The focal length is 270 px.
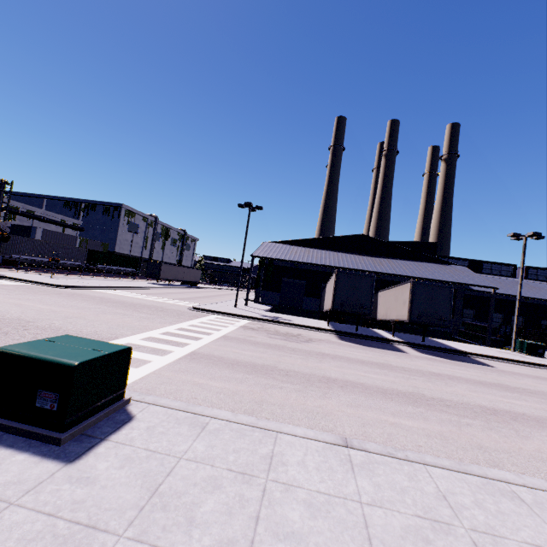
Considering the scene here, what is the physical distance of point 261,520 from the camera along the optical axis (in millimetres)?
3066

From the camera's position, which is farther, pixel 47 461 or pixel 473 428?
pixel 473 428

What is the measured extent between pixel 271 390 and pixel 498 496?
491cm

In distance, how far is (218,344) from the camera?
11.8 m

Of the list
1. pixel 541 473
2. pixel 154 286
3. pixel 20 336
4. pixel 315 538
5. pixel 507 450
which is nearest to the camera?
pixel 315 538

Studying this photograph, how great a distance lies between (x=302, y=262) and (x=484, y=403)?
2050 centimetres

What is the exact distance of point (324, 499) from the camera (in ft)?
11.5

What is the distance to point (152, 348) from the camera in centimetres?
992

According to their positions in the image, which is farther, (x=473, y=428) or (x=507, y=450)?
(x=473, y=428)

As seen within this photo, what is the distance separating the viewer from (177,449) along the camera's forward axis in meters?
4.07

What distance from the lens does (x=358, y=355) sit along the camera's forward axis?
13.9 metres

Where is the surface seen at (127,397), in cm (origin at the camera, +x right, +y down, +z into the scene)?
(-278, 236, 523)

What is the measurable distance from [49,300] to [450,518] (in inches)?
818

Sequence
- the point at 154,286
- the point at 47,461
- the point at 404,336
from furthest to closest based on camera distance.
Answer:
1. the point at 154,286
2. the point at 404,336
3. the point at 47,461

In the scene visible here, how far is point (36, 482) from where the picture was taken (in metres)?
3.14

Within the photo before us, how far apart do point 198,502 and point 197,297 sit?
32853 millimetres

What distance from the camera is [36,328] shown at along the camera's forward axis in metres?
10.3

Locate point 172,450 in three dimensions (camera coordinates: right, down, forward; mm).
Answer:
(-1494, 2617, 4035)

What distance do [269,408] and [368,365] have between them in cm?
713

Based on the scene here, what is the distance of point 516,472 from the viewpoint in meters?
5.29

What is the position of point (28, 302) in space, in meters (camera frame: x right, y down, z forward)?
(-13.62, 1.59, 15.21)

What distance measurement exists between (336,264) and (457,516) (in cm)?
2573

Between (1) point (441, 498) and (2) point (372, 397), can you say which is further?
(2) point (372, 397)
